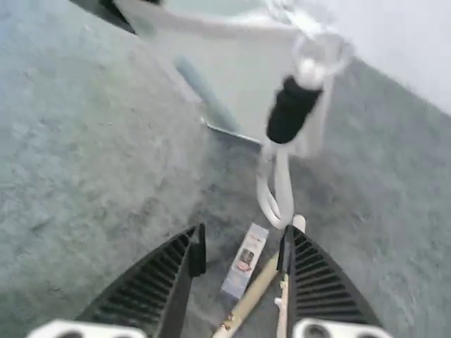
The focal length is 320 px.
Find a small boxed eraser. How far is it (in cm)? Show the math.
Position in the image: (235, 283)
Endpoints: (230, 295), (261, 227)
Size in the image = sqrt((261 - 230)^2 + (295 - 227)^2) = 75 px
Actual size ≈ 5.8 cm
Depth = focal length * actual size / size in the image = 320 * 5.8 / 75 = 24.7 cm
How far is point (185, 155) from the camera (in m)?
0.31
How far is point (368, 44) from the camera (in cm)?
41.8
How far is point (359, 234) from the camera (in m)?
0.28
